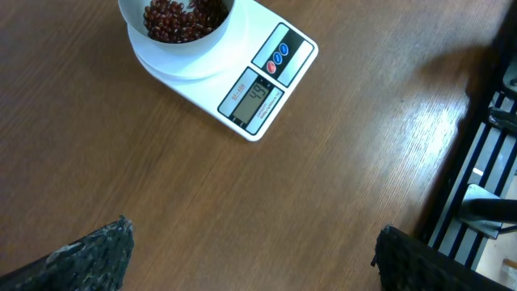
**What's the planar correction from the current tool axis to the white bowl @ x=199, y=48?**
Move 6 centimeters to the left and 4 centimeters up.

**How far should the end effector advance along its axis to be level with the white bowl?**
Roughly 22 centimeters ahead of the tips.

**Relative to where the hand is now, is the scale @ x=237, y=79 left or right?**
Hmm, left.

